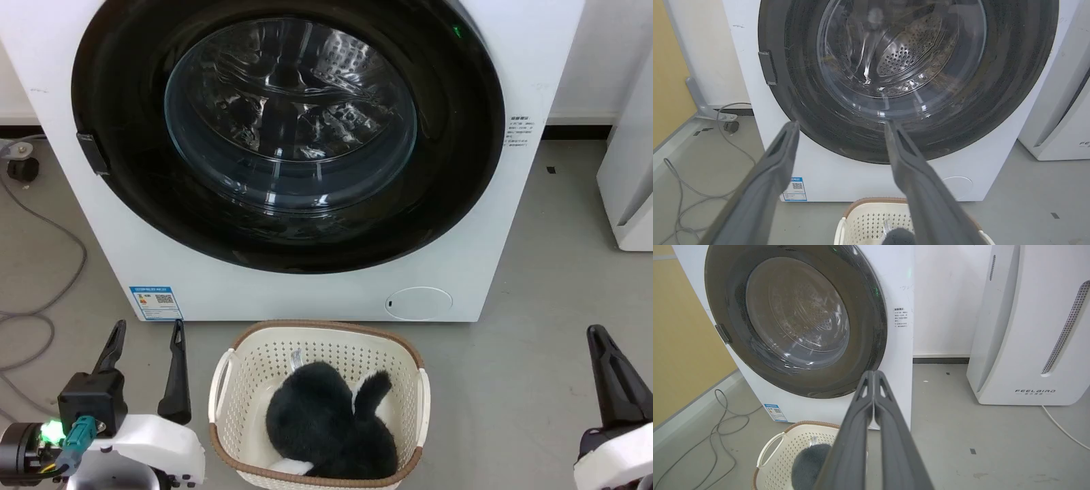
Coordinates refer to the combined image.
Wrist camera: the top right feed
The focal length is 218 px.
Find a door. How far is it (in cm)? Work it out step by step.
Position in the image: (1008, 71)
Endpoints: (761, 62), (1045, 62)
Apparent size = 1045 − 761 = 284 px
Physical size ≈ 48.1 cm
Distance from the camera = focal length × physical size ÷ apparent size = 218 × 48.1 ÷ 284 = 36.9 cm
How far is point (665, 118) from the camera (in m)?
0.866
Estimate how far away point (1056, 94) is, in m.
0.686
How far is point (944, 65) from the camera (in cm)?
45.6
